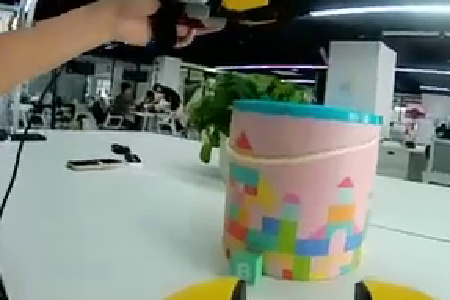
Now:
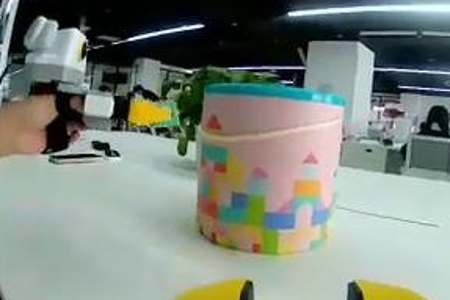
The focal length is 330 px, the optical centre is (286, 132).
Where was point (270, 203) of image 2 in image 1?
[303, 229]
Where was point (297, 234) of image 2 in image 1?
[329, 260]
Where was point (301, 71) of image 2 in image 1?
[323, 70]
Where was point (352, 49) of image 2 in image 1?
[374, 49]
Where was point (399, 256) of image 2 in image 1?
[430, 281]
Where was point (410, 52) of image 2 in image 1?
[431, 52]
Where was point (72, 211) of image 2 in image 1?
[92, 227]
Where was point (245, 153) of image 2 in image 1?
[277, 177]
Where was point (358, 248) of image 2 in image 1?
[389, 272]
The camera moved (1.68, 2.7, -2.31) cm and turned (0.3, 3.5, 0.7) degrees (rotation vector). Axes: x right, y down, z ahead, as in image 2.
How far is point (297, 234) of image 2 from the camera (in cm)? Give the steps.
Match in image 1: (329, 260)
Lens distortion: too large to triangulate
Depth by eye ~ 39.4 cm
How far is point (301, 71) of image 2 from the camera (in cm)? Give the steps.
Match in image 1: (323, 70)
Lens distortion: small
With the camera's turn undone = (323, 70) rotated by (-0.3, -3.5, -0.7) degrees = (302, 72)
Disparity in x = 302 - 301 = 1 px, too small to triangulate
Depth by eye ~ 555.9 cm
